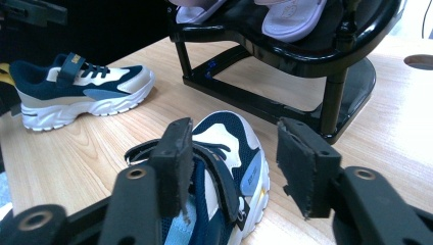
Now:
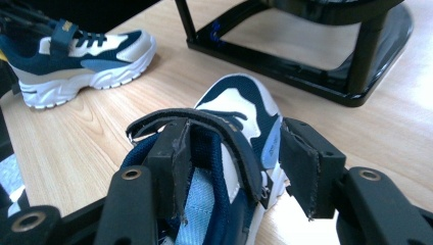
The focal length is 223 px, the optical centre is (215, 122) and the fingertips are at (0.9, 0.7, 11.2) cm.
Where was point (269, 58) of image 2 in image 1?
[255, 98]
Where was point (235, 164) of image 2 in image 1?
[215, 188]
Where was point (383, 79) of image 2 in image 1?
[351, 122]
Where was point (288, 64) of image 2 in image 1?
[272, 104]
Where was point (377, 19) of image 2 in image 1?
[338, 75]
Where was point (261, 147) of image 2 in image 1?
[241, 176]
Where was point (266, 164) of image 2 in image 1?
[244, 191]
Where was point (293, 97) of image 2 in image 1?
[274, 133]
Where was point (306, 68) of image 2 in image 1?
[288, 109]
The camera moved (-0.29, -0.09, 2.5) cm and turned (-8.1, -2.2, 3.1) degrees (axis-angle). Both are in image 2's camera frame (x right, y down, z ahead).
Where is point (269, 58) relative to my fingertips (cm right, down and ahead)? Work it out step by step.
Same point in image 1: (255, 98)
Lens distortion: small
Without the rotation = (255, 98) rotated by (8.1, 2.2, -3.1) degrees = (263, 63)
Disparity in x = 263 - 269 = -6 px, too small to triangulate
Estimated depth ≈ 27.7 cm
Right of the camera = (x - centre x) * depth / focal length = (269 - 215) * 27.7 / 223 = 6.7 cm
Down from the camera = (y - centre y) * depth / focal length = (58 - 122) * 27.7 / 223 = -7.9 cm
Offset = (right, down, depth) - fingertips = (6.7, -7.9, 27.7) - (0.9, 0.7, 11.2) = (5.8, -8.6, 16.5) cm
Is that point where the fingertips would close? no
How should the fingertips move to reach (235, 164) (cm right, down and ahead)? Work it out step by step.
Same point in image 1: (215, 188)
Lens distortion: small
Without the rotation = (215, 188) rotated by (8.1, 2.2, -3.1) degrees = (226, 155)
Disparity in x = 226 - 235 = -9 px, too small to triangulate
Estimated depth ≈ 9.4 cm
Right of the camera = (x - centre x) * depth / focal length = (235 - 215) * 9.4 / 223 = 0.8 cm
Down from the camera = (y - centre y) * depth / focal length = (164 - 122) * 9.4 / 223 = 1.8 cm
Offset = (right, down, depth) - fingertips = (0.8, 1.8, 9.4) - (0.9, 0.7, 11.2) = (-0.1, 1.1, -1.8) cm
Is that point where the fingertips would close? yes
